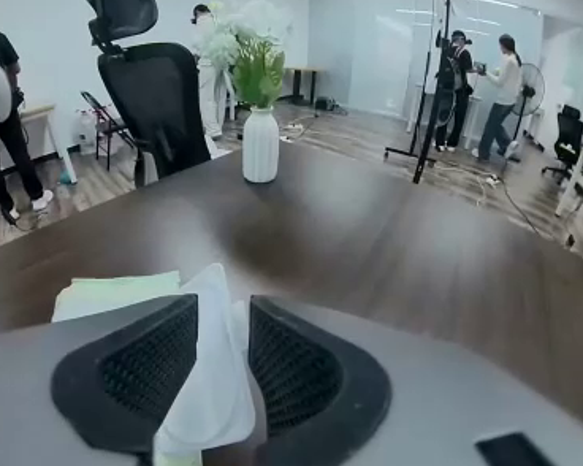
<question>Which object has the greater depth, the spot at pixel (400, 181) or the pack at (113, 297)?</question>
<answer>The spot at pixel (400, 181) is farther.</answer>
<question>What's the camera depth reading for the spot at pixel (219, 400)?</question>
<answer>The depth is 15.7 cm.</answer>
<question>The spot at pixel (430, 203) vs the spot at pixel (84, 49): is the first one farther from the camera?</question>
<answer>No.</answer>
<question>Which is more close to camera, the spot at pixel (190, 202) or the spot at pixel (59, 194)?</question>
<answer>I'd say the spot at pixel (190, 202).</answer>
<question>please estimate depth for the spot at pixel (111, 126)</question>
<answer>Around 164.8 cm.</answer>
